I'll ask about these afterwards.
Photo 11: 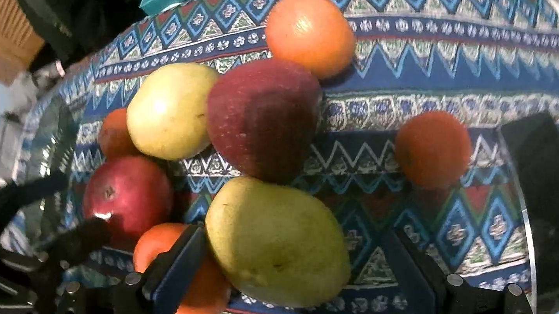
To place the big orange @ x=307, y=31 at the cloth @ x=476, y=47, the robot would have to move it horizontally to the right in the image.
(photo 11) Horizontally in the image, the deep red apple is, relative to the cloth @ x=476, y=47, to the left.
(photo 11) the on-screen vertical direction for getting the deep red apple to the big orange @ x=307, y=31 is up
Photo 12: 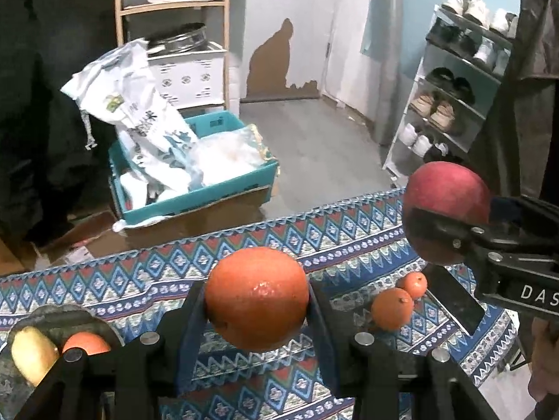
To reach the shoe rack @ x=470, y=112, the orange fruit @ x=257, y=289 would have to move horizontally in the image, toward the right.
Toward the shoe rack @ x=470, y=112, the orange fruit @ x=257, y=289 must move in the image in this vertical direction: up.
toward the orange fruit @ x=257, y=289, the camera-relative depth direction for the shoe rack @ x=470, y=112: closer
